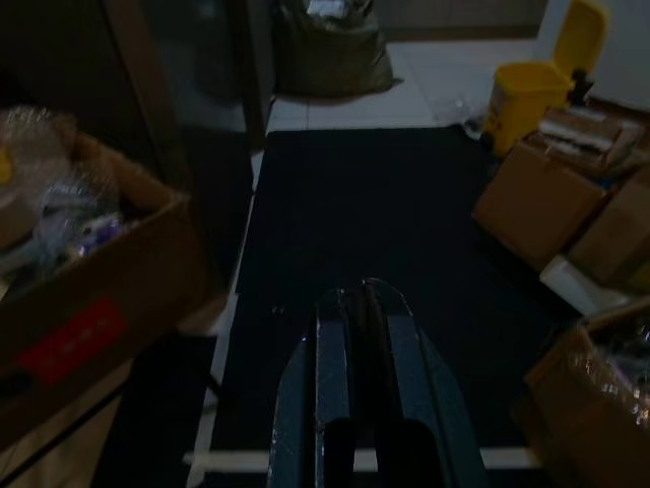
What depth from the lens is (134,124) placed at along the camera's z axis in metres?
0.74

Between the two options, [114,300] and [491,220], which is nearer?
[114,300]

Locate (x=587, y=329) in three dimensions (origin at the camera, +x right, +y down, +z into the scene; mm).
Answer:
(376, 132, 593)

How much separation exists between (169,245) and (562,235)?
2.846 feet

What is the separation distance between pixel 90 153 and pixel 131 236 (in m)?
0.23

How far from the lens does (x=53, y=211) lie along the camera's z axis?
49.6 centimetres

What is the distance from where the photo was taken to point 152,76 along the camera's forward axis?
69.3cm

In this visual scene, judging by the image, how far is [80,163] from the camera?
0.59m

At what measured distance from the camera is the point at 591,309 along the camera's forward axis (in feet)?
2.99

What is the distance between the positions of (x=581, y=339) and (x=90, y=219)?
0.67 meters

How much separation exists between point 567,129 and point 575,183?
13.7 cm

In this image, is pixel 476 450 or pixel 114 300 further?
pixel 114 300

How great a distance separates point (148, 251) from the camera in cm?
46.6

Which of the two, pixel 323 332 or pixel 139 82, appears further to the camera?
pixel 139 82

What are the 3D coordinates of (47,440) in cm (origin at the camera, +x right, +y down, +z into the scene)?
(-56.1, 41.1, 84.0)

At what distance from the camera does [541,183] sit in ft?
3.25

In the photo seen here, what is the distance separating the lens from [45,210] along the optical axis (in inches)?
19.53
